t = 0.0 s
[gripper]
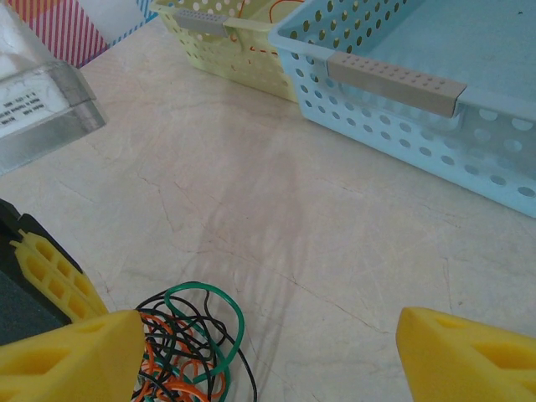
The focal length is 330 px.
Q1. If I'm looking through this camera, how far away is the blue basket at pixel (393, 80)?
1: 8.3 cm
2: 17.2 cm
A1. 2

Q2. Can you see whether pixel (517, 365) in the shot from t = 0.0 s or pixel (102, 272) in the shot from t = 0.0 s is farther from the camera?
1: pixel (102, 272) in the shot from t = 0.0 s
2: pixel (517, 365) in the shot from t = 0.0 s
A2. 1

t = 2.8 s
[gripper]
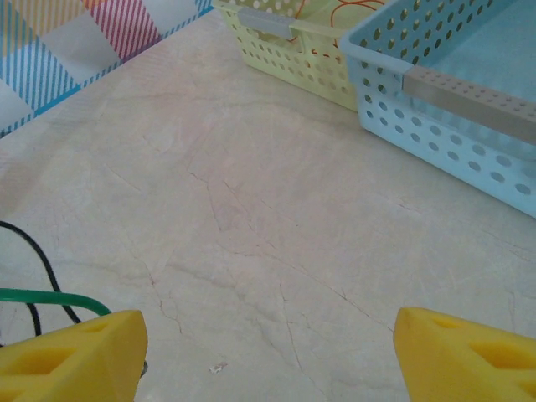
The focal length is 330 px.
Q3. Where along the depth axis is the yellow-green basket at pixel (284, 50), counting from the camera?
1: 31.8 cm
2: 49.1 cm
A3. 1

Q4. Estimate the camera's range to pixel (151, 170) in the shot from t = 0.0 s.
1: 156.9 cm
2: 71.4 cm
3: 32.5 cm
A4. 3

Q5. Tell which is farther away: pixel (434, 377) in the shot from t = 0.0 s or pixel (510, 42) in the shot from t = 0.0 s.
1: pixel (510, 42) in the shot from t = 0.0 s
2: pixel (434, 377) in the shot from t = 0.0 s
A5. 1

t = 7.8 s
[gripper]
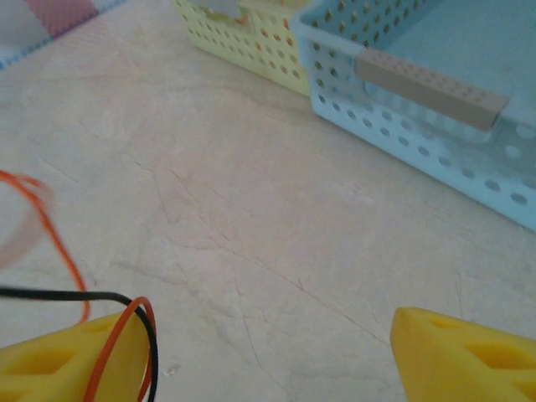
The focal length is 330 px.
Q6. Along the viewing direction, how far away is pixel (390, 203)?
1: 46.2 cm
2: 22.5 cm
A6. 2

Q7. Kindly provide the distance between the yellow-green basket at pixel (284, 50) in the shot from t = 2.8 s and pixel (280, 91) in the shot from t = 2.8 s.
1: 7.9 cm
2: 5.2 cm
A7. 2

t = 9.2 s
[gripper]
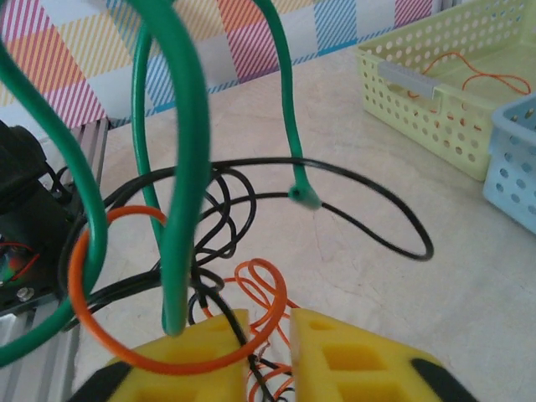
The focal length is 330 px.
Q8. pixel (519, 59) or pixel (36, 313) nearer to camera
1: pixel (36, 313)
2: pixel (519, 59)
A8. 1

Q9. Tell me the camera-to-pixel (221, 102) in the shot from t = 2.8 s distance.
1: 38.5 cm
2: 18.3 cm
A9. 1

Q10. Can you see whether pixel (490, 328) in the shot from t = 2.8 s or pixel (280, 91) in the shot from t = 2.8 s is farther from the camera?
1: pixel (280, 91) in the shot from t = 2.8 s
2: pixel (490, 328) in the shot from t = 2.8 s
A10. 1

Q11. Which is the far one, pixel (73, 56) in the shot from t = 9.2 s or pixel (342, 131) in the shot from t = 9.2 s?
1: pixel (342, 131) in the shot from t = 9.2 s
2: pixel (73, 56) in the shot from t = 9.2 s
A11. 2

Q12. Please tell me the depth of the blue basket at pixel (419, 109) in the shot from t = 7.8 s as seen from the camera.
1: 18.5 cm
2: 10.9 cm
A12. 1

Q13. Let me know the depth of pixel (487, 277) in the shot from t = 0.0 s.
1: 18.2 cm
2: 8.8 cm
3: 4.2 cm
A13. 1

